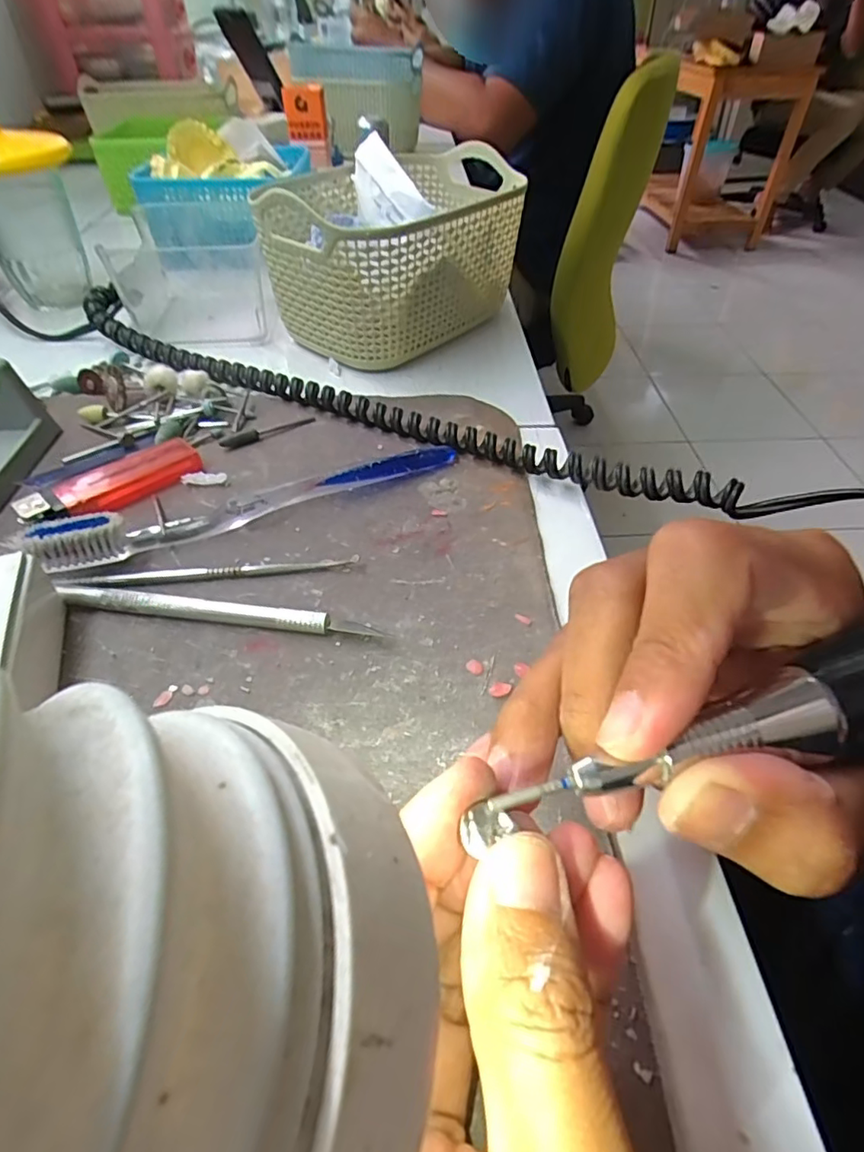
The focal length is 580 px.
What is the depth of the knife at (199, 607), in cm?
21.8
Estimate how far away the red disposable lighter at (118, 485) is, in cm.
26.7
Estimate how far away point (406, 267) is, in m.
0.34
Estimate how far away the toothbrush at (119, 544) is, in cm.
25.6
